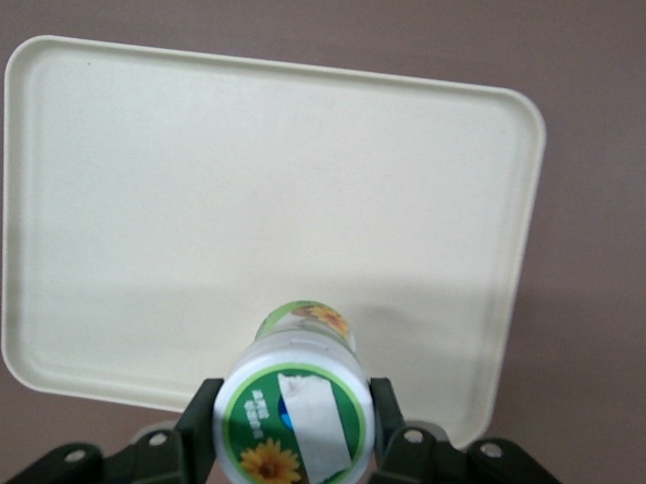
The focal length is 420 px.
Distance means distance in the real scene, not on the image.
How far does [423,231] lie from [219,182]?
155 mm

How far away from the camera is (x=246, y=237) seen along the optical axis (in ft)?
1.035

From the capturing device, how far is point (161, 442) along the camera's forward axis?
103mm

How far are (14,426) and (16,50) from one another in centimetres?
29.8

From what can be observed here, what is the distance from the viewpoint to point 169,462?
0.096 metres

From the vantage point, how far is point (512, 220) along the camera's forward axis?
30.3cm

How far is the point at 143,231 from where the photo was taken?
0.319 meters

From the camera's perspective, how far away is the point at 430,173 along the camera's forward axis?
0.303 meters

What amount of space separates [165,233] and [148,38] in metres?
0.141

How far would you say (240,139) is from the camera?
1.007 ft

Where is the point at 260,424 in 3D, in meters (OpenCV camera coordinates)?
(-0.020, 0.058, 0.132)

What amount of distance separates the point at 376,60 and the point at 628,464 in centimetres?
36.7

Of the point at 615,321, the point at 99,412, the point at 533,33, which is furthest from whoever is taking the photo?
the point at 99,412

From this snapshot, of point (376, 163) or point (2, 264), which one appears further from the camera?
point (2, 264)

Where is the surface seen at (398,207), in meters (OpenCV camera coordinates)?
(0.055, -0.025, 0.307)

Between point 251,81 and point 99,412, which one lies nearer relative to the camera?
point 251,81

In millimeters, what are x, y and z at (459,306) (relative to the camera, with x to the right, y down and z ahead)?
(102, 48, 313)

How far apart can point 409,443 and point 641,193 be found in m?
0.300

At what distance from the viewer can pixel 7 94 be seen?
11.99 inches

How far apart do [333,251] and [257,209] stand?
0.065 metres

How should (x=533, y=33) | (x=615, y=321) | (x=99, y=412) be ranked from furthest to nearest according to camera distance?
(x=99, y=412) > (x=615, y=321) > (x=533, y=33)

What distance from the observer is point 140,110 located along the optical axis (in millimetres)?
308

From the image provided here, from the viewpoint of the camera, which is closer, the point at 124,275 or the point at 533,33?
the point at 533,33
